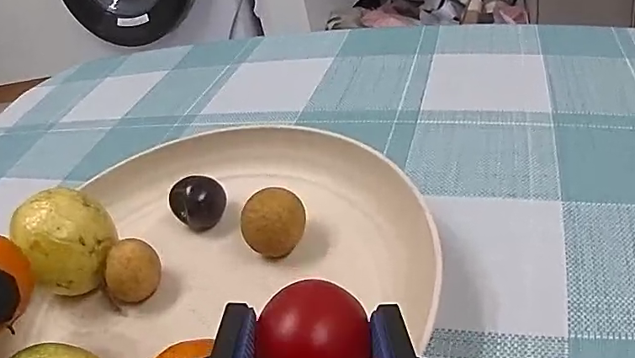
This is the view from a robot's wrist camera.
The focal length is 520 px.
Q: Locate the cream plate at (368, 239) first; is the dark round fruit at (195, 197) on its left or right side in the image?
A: left
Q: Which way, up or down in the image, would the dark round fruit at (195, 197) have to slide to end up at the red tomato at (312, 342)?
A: down
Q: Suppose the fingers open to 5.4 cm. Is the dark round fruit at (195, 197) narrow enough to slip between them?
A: yep
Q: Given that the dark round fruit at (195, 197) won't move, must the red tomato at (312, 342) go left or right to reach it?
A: left
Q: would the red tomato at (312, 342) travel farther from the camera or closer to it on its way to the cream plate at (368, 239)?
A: farther
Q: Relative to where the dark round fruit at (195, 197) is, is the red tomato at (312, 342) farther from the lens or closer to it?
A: closer
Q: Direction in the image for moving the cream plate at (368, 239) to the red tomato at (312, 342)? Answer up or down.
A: down
